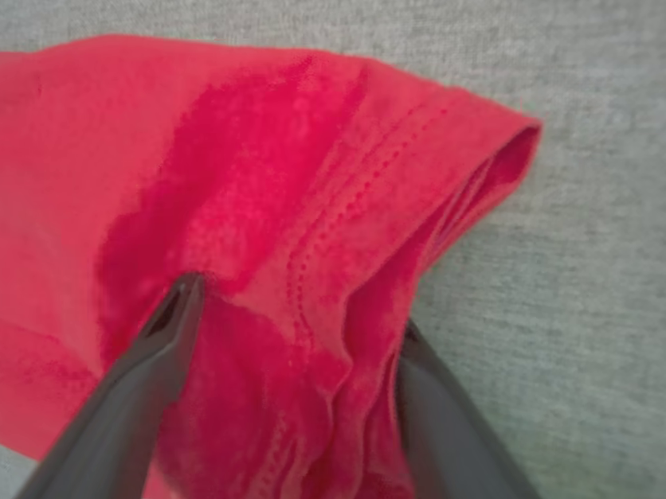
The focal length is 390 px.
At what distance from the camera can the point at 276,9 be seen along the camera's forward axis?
0.10 m

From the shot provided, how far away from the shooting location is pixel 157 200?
96 millimetres

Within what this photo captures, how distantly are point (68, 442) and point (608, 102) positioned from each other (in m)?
0.12

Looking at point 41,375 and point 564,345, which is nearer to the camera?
point 564,345

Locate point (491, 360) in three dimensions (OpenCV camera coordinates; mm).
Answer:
(35, 25, 94)

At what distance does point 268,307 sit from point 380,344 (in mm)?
28

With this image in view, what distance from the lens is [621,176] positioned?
3.35 inches

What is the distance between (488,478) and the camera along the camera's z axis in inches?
2.45

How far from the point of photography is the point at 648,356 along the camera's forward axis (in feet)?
0.28

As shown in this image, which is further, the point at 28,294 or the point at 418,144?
the point at 28,294

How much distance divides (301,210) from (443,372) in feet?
0.15

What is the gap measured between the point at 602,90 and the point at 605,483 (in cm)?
8.1

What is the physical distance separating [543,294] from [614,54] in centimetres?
4.9

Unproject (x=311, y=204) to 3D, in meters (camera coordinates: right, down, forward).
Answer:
(-0.005, -0.010, 0.091)

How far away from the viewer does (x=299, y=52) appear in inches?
3.64

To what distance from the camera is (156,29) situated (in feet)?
0.35

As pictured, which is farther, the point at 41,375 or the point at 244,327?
the point at 41,375

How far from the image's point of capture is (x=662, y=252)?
0.277 ft

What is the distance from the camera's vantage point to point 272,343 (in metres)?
0.10

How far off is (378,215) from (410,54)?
0.127ft

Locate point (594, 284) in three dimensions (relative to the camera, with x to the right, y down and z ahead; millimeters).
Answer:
(52, 7, 88)
